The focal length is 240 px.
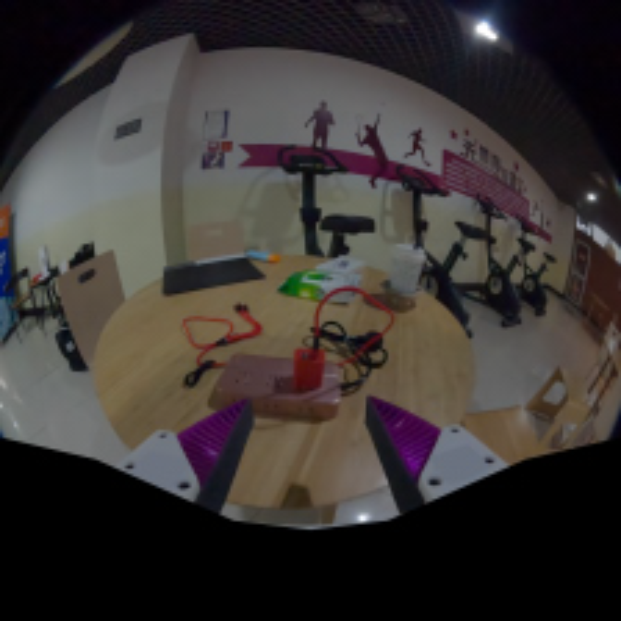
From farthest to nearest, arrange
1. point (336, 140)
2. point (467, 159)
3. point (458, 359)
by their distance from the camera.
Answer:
point (467, 159)
point (336, 140)
point (458, 359)

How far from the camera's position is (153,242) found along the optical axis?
143.6 cm

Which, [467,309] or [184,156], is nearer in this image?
[184,156]

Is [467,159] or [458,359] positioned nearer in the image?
[458,359]

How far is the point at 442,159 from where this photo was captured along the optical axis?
2086 millimetres

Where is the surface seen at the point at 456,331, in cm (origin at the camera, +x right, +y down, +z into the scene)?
(34.8, 5.2, 50.6)

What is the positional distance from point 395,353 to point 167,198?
1833 mm

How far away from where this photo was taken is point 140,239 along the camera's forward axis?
1.389 meters

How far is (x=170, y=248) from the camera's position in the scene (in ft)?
5.285

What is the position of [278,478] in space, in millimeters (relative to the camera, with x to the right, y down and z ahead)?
(-34, 178, 208)

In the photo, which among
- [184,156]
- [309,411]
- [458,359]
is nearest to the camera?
[309,411]

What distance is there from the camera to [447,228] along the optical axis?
2.522 metres

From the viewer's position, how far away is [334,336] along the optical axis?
16.58 inches

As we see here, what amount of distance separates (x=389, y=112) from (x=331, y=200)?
1.231 m

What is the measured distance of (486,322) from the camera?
2.189m

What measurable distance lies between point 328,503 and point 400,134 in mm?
2786

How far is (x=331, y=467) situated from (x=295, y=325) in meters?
0.308

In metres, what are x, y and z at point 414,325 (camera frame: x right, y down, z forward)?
(0.238, 0.037, 0.522)

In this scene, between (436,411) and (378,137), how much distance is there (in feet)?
8.127

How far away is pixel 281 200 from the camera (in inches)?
79.37

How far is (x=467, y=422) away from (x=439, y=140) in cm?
286.7

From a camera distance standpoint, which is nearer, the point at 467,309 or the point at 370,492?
the point at 370,492

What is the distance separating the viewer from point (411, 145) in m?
1.964
